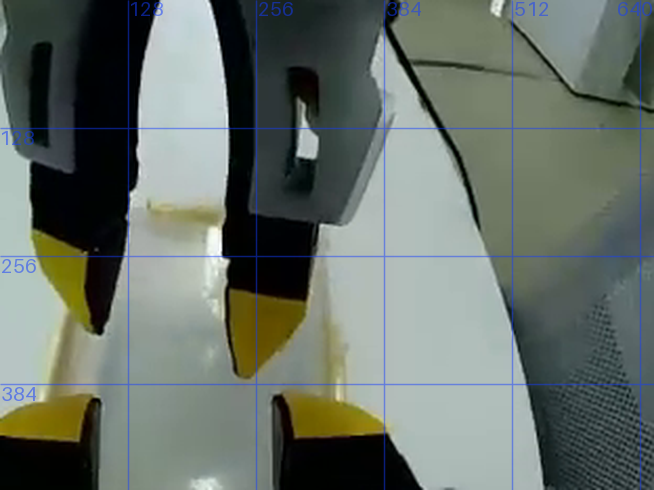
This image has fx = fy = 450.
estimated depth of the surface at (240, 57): 3 in
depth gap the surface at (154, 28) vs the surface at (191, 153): 4 in
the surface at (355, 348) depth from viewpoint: 10 in
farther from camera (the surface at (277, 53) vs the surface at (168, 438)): the surface at (168, 438)
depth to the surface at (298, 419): 4 in
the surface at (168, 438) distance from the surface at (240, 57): 7 in
